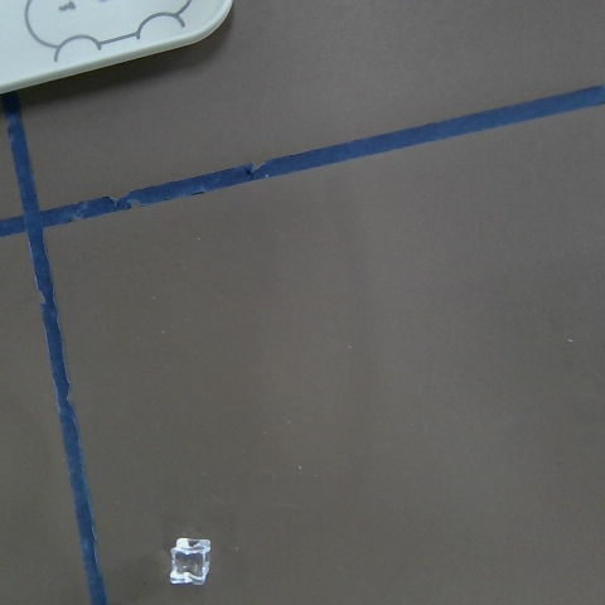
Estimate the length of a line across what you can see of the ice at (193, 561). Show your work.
Actual size ≈ 2.1 cm
Opposite edges: (172, 561), (209, 561)
Apparent size = 209 − 172 = 37 px
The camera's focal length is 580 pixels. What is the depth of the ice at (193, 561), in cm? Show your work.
Distance = focal length × actual size / apparent size = 580 × 2.1 / 37 = 32.9 cm
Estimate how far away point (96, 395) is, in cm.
33.2
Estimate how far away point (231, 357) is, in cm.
32.5
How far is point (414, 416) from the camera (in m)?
0.31
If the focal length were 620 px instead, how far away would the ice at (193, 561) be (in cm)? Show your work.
Distance = focal length × actual size / apparent size = 620 × 2.1 / 37 = 35.2 cm
